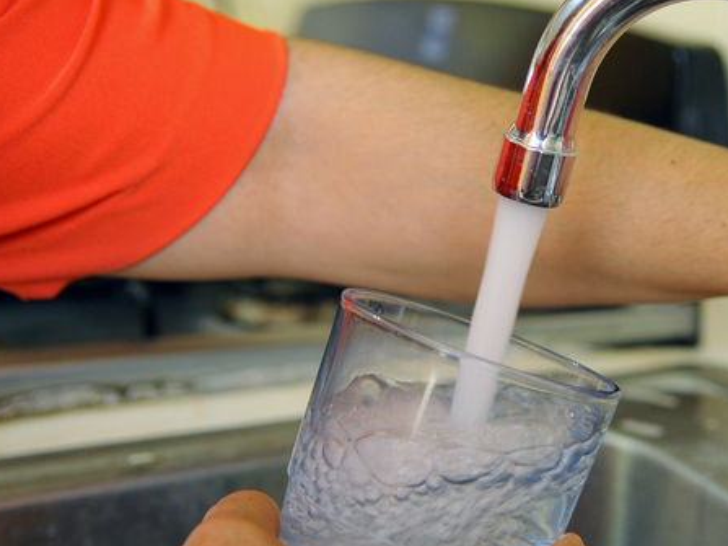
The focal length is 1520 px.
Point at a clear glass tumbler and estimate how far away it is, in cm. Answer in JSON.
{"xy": [429, 453], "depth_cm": 41.0}
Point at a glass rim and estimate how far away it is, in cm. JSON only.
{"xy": [458, 352], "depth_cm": 40.0}
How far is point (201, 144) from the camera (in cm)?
56.9
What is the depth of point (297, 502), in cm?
43.1
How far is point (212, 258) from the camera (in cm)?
60.2
